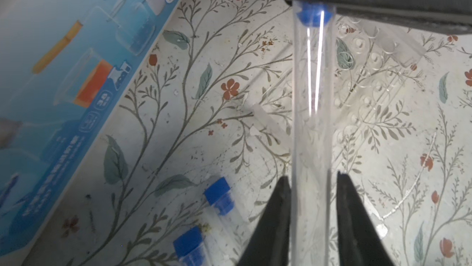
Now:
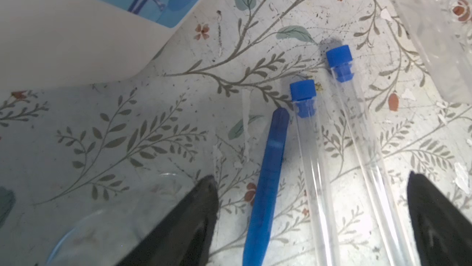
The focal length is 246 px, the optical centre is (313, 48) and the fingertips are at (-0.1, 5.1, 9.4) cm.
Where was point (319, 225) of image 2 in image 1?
out of view
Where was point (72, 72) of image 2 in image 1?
out of view
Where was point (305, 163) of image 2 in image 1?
out of view
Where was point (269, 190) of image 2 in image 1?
out of view
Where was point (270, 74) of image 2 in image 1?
[154, 237]
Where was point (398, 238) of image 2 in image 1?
out of view
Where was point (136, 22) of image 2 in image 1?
out of view
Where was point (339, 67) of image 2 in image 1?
[218, 203]
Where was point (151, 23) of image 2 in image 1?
out of view
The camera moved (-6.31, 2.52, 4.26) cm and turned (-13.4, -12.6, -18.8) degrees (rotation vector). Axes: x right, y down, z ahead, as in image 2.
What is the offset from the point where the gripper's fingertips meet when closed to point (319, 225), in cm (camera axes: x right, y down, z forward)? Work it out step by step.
Same point in image 1: out of view, so can't triangulate
Estimated depth: about 15.1 cm
Right of the camera: about 0.4 cm
Down from the camera: about 10.1 cm
Offset = (right, down, depth) - fingertips = (0.4, 10.1, 15.1) - (-0.1, 5.1, 9.4) = (0.5, 5.0, 5.7) cm
Is that point where the fingertips would close? no
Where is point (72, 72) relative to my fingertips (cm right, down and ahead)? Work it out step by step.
Same point in image 1: out of view, so can't triangulate
Estimated depth: about 10.2 cm
Right of the camera = (x - centre x) * depth / focal length = (72 - 313) * 10.2 / 246 = -10.0 cm
Down from the camera = (y - centre y) * depth / focal length = (72 - 48) * 10.2 / 246 = 1.0 cm
Offset = (right, down, depth) - fingertips = (-10.0, 1.0, 10.2) - (-0.1, 5.1, 9.4) = (-9.9, -4.1, 0.8) cm
Is that point where the fingertips would close? no
